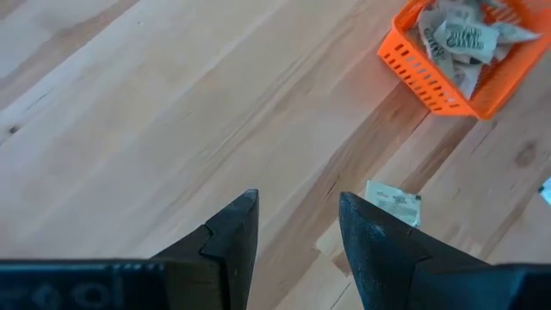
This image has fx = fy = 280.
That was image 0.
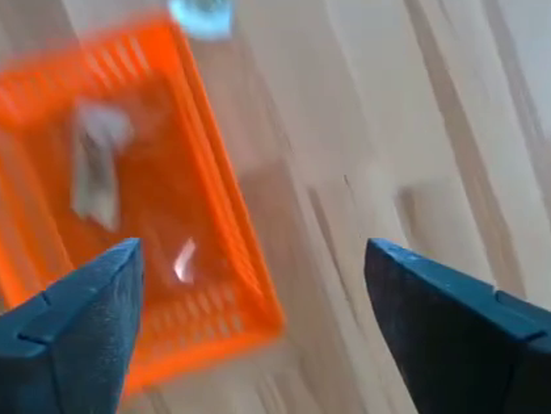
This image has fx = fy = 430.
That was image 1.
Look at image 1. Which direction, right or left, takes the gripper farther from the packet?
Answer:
Right.
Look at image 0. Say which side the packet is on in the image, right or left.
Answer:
Right.
